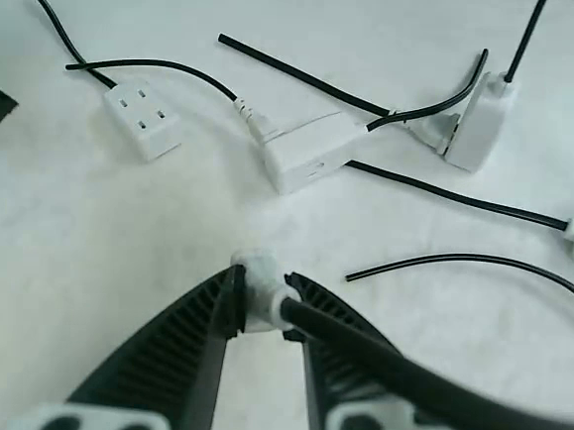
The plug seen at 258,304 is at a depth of 0.121 metres.
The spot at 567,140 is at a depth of 0.270 metres.
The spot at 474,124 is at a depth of 0.233 metres.
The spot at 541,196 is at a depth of 0.251 metres.
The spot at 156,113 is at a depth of 0.265 metres.
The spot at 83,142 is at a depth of 0.273 metres.
